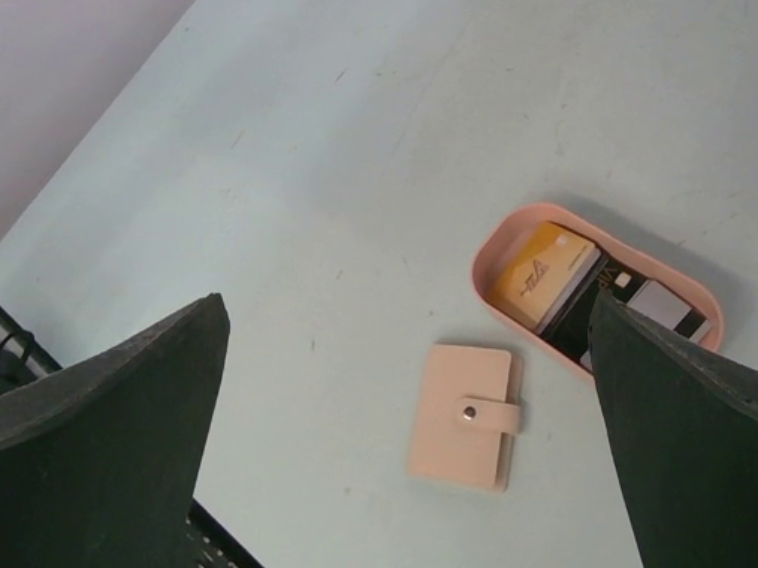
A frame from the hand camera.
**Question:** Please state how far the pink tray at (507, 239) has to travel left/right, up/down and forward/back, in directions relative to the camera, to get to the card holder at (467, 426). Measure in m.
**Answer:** left 0.038, then down 0.142, then back 0.049

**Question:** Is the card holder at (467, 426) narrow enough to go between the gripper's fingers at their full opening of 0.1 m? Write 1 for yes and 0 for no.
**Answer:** 1

